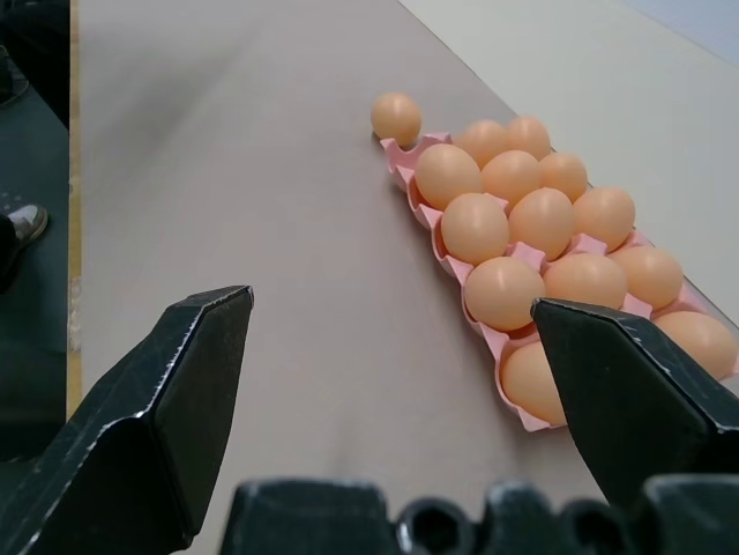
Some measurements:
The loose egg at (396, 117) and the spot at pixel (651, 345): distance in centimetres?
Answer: Straight line: 32.5 cm.
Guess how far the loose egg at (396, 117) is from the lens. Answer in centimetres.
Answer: Looks like 36.2 cm.
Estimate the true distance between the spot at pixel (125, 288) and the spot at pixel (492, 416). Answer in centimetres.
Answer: Around 21.5 cm.
